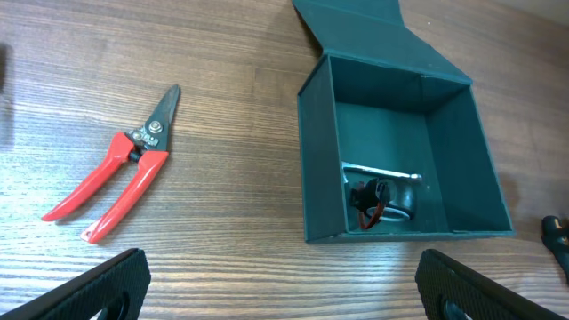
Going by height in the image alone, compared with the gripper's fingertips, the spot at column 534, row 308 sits lower.
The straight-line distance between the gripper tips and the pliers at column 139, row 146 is 23cm.
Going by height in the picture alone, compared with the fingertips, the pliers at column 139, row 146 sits higher.
